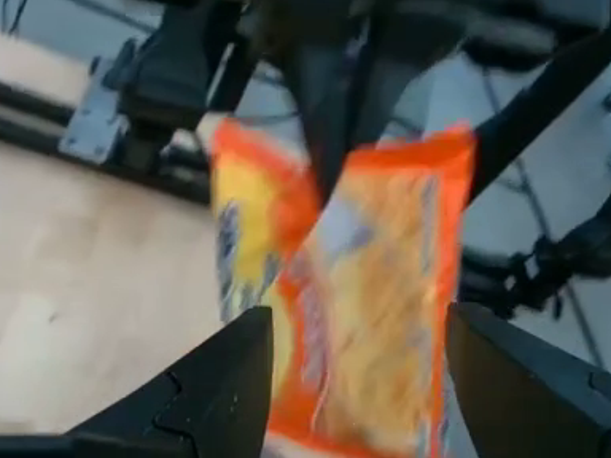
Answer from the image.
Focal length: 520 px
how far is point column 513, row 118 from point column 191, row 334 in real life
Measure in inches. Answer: 15.8 inches
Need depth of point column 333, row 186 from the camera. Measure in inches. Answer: 7.3 inches
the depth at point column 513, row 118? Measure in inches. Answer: 21.2 inches
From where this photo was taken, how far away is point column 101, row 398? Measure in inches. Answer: 17.5 inches
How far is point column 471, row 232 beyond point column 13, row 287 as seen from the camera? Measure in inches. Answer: 78.1 inches
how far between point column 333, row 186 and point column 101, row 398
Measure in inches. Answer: 14.1 inches
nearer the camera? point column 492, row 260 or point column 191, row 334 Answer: Point column 191, row 334
